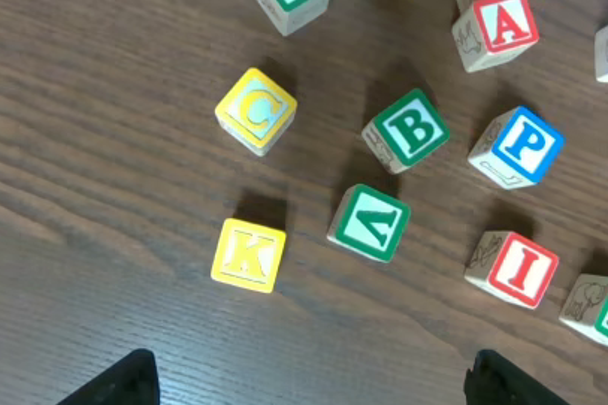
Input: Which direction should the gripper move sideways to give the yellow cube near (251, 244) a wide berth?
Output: right
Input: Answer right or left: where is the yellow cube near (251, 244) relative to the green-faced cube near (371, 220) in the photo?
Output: left
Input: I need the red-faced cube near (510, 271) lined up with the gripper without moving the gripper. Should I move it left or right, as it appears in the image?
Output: left
